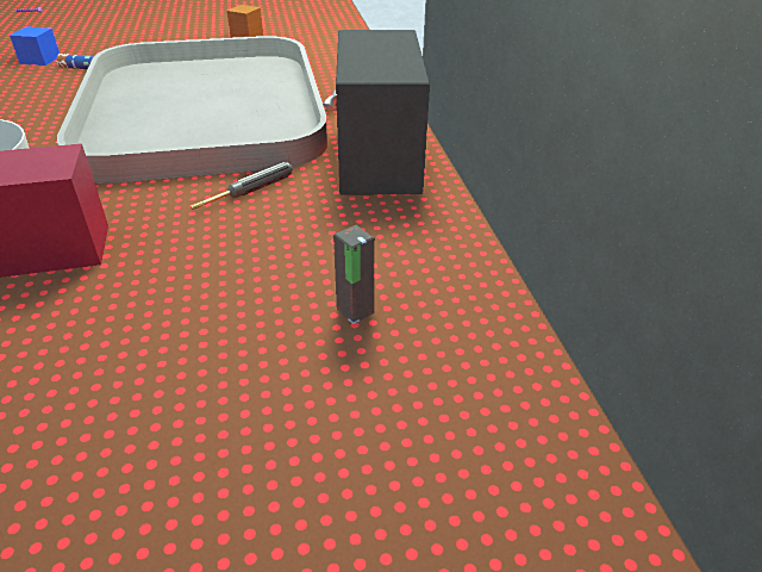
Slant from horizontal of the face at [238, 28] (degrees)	90
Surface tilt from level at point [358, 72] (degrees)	0
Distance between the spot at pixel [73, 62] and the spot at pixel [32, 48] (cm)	5.1
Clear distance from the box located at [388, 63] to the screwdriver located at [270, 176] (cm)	3.9
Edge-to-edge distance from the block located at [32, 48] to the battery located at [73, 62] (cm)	1.9
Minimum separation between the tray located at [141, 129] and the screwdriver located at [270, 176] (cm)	0.8
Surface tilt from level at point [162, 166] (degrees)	90
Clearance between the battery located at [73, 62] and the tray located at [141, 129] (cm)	1.1
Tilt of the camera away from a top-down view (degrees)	51
